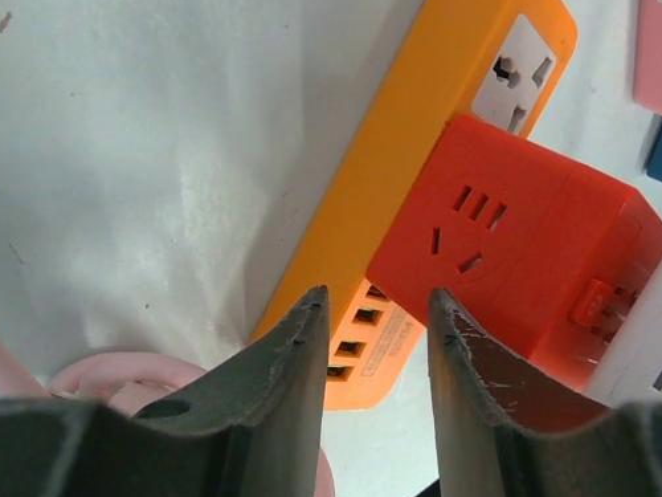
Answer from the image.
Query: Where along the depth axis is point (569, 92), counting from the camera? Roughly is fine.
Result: 26 cm.
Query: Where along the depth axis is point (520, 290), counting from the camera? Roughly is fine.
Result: 14 cm.
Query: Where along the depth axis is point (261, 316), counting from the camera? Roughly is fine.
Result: 20 cm.
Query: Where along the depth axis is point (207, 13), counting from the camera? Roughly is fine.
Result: 14 cm.
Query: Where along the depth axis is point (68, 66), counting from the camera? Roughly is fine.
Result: 13 cm.
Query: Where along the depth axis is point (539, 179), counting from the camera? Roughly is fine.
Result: 14 cm.
